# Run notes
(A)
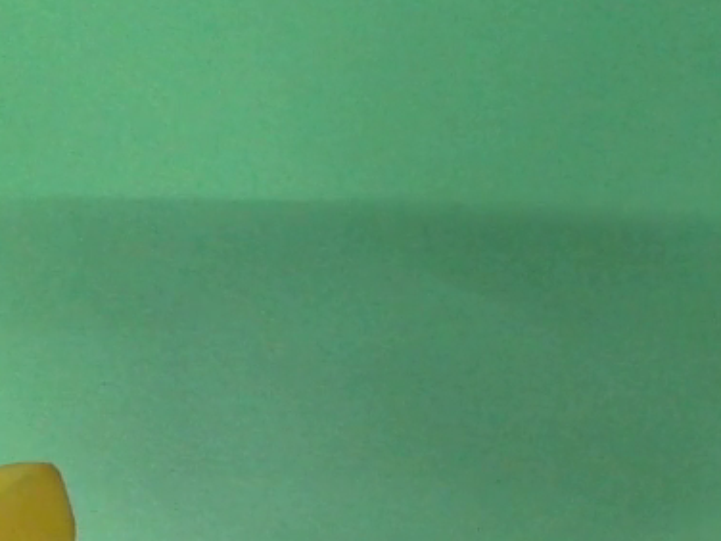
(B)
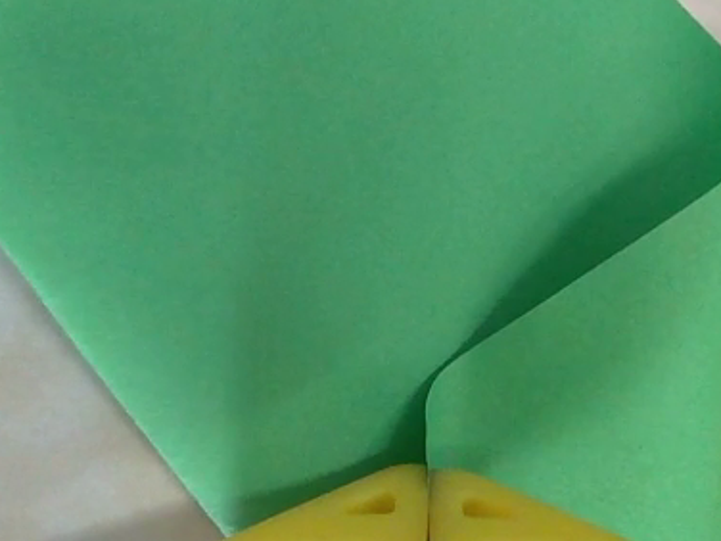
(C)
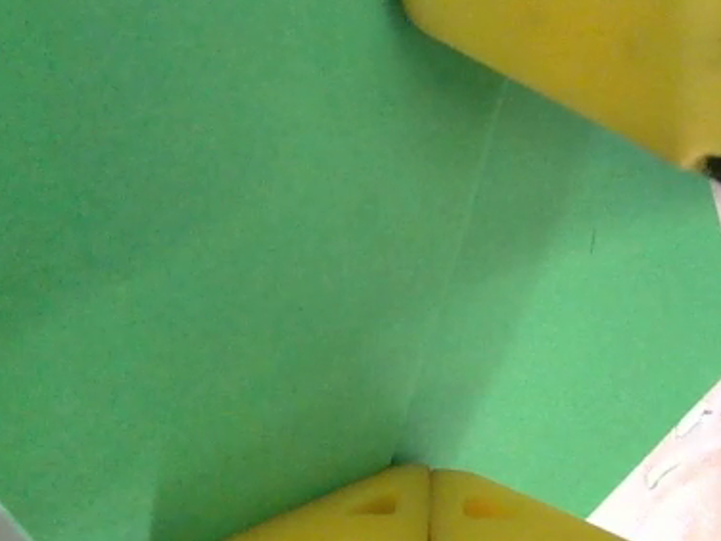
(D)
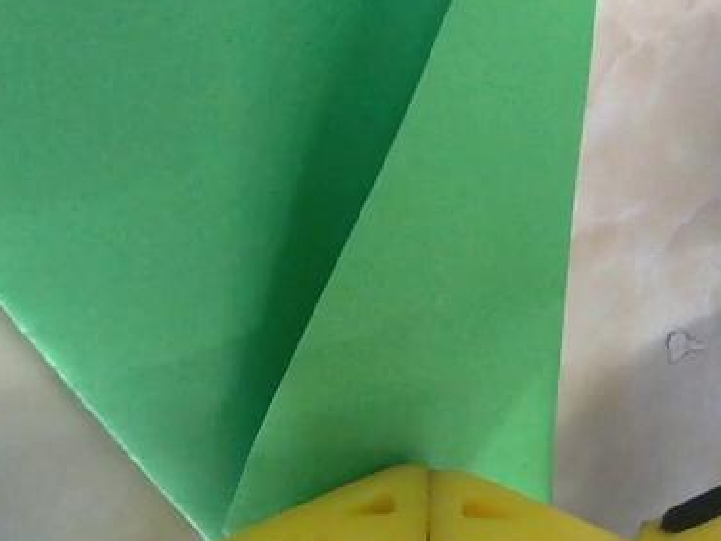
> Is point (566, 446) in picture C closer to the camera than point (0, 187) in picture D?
no
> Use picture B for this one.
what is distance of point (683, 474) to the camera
4.6 inches
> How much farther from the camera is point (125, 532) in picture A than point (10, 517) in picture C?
2.7 inches
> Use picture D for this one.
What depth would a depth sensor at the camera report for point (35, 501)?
3.0 inches
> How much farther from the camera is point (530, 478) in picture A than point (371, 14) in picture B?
1.2 inches
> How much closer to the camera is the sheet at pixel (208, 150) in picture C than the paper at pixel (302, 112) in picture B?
0.9 inches
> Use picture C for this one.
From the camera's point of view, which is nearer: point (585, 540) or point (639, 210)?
point (585, 540)
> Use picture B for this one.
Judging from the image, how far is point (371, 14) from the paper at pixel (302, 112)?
0.6 inches
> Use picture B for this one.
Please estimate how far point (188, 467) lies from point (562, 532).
1.6 inches
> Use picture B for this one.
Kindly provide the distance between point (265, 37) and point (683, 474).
3.5 inches
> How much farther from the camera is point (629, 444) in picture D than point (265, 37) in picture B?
2.4 inches
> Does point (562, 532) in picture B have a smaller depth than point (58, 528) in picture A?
yes
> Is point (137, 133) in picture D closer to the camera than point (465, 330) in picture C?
yes
